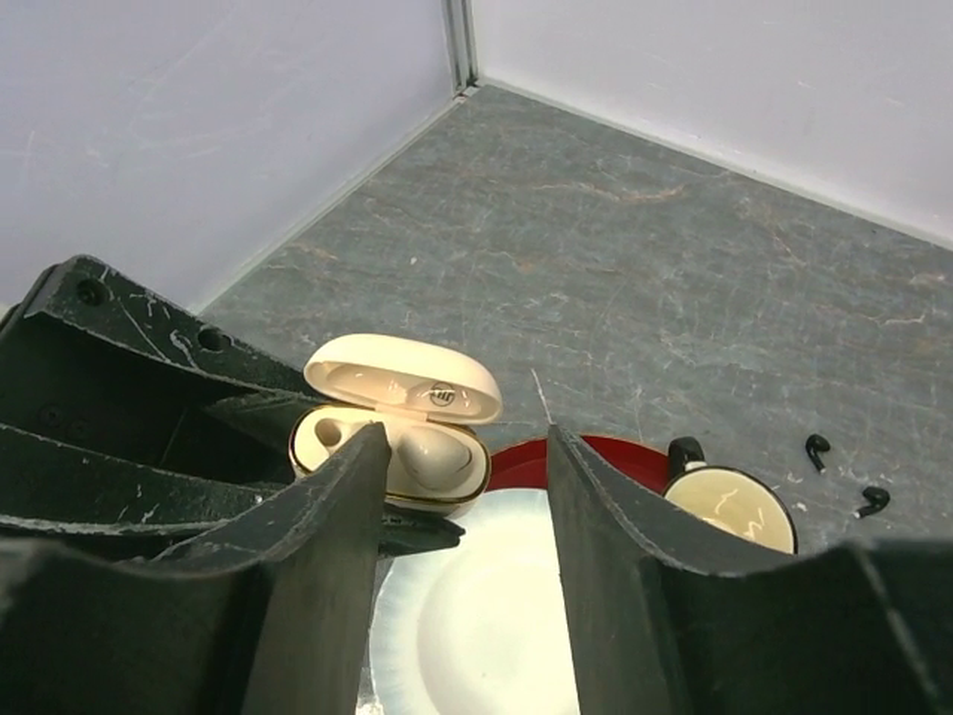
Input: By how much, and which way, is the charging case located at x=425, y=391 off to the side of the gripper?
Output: Left by 1.1 cm
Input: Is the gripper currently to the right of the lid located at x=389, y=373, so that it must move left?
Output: Yep
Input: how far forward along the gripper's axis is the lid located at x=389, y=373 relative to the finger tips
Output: Approx. 1.5 cm
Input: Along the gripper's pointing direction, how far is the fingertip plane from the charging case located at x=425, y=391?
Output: Approx. 1.6 cm
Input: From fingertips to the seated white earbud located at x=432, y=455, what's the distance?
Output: Approx. 0.9 cm
